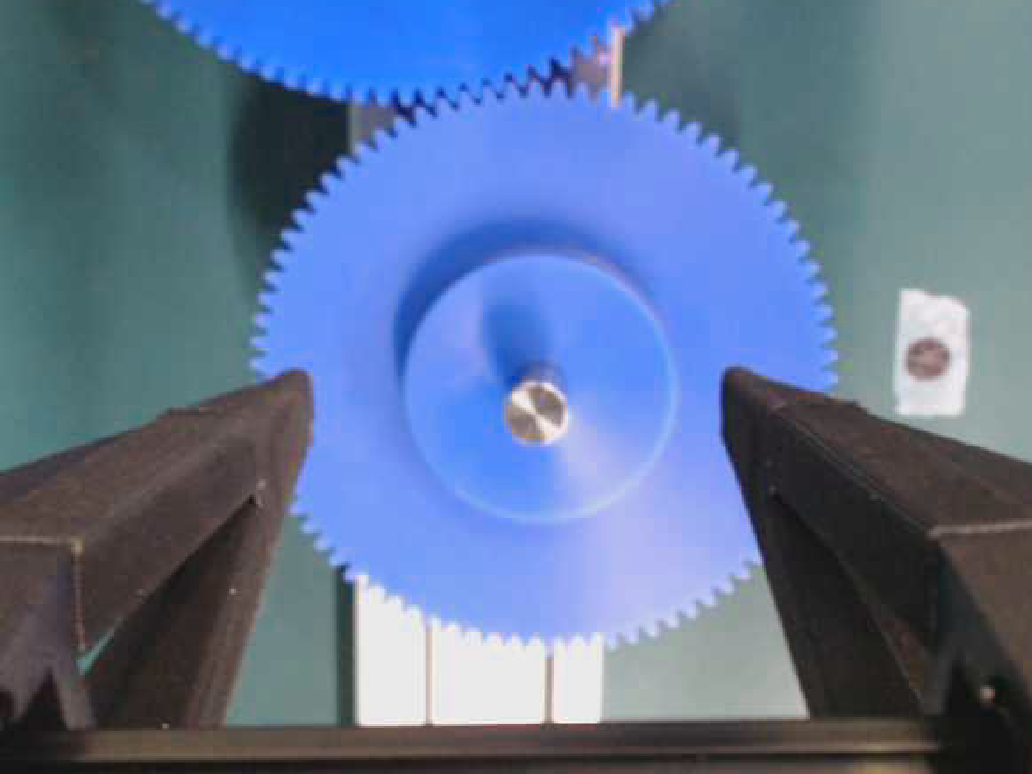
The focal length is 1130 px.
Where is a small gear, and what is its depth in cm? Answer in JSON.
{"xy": [542, 384], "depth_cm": 21.2}
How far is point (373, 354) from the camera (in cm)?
23.8
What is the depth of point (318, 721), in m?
0.308
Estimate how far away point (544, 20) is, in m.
0.232
